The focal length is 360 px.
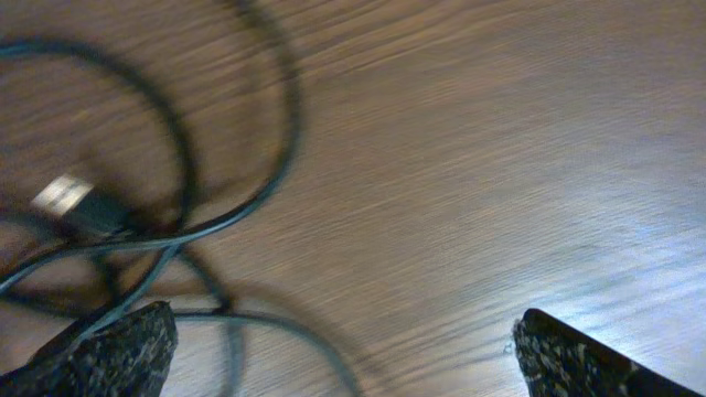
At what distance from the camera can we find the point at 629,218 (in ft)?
0.606

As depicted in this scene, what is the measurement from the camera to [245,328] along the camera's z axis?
18.0cm

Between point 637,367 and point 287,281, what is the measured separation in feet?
0.465

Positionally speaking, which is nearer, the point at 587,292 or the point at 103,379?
the point at 103,379

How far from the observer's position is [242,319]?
177 mm

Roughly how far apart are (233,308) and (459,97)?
0.152m

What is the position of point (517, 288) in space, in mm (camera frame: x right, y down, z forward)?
(85, 47, 186)

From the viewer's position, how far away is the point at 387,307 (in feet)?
0.600

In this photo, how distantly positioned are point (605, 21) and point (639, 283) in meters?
0.136

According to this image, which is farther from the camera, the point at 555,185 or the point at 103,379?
the point at 555,185

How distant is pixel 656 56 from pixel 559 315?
0.139 meters

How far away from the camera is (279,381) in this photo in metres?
0.184

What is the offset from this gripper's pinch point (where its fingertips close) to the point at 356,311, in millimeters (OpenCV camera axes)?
(2, 24, 87)

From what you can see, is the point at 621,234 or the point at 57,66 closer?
the point at 57,66

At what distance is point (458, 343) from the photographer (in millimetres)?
188

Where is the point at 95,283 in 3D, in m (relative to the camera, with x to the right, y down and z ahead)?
(-0.125, 0.041, 0.172)

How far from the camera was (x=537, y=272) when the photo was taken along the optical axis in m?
0.185

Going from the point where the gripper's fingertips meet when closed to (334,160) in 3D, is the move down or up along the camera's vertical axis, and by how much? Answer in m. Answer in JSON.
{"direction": "up", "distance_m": 0.052}

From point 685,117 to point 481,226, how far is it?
11.8 centimetres

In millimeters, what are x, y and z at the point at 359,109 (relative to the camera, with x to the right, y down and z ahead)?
(2, -42, 170)

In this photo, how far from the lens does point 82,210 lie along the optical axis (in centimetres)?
16.7

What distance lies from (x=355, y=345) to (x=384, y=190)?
0.082 m

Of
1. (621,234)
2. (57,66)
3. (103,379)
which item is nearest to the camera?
(103,379)

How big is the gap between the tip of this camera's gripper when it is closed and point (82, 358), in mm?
58

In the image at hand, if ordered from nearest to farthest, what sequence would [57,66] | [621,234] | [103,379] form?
[103,379] < [57,66] < [621,234]

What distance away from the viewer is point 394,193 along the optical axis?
0.577ft

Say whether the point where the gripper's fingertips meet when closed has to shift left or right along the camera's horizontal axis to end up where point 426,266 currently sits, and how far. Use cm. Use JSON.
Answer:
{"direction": "right", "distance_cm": 3.8}
